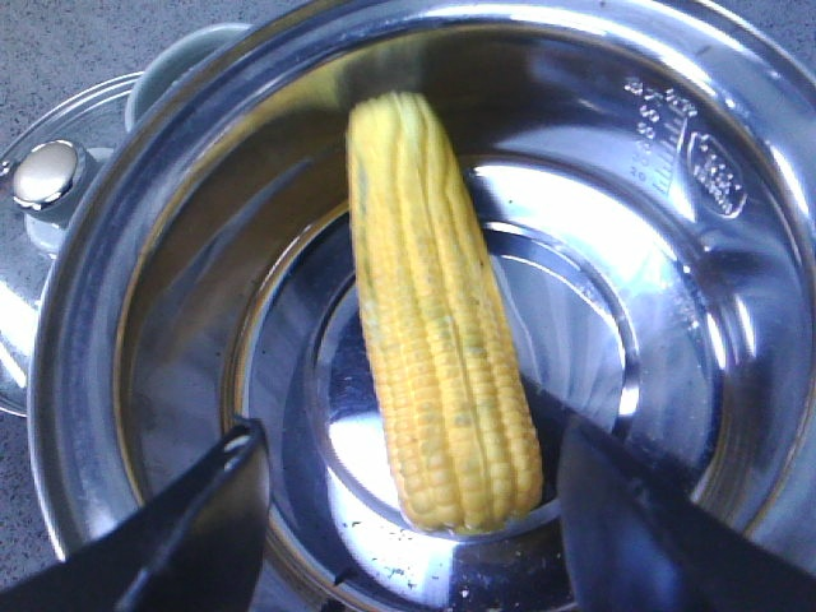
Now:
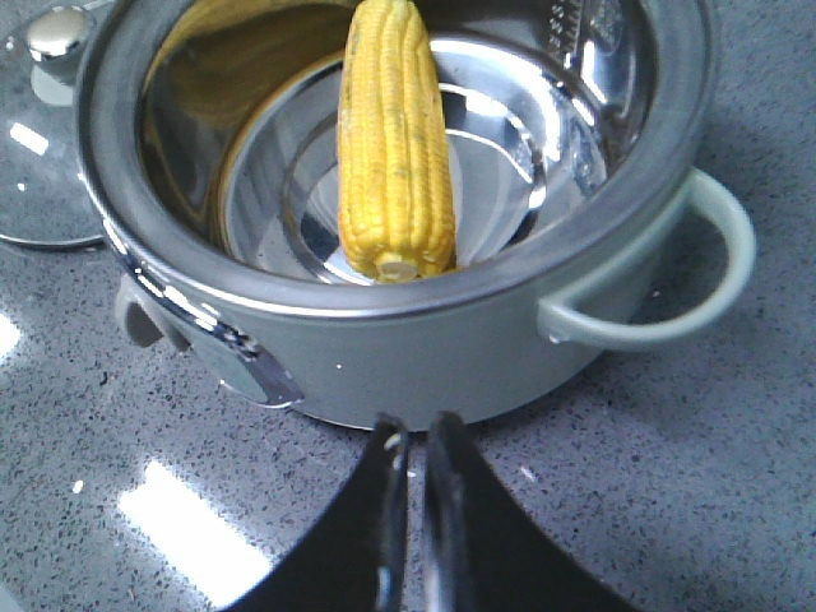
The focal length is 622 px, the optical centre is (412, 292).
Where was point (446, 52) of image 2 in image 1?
[499, 181]
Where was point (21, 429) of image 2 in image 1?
out of view
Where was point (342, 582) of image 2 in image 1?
on the gripper
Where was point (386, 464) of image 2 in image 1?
on the gripper
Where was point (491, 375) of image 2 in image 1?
out of view
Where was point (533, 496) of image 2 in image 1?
out of view
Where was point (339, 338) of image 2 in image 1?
out of view
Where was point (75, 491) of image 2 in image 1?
out of view
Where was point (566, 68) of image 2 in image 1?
[662, 212]
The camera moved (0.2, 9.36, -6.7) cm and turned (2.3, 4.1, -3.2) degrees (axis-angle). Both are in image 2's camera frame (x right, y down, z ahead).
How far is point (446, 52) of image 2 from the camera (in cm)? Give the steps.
In image 1: (499, 181)
Lens distortion: small
With the camera's turn undone = (499, 181) rotated by (-2.3, -4.1, 3.2) degrees = (459, 211)
Parallax in y = 211 - 52 = 159 px
Pixels from centre = 211 - 292 = -81 px
Depth = (focal length · move down - pixels from centre · move ahead) / parallax = (622 · 9.36 - (-81) · (-6.7)) / 159 = (5821.92 - 542.7) / 159 = 5279.22 / 159 = 33.2 cm
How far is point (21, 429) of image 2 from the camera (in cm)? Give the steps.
In image 1: out of view, so can't triangulate
Estimated depth ≈ 32.6 cm
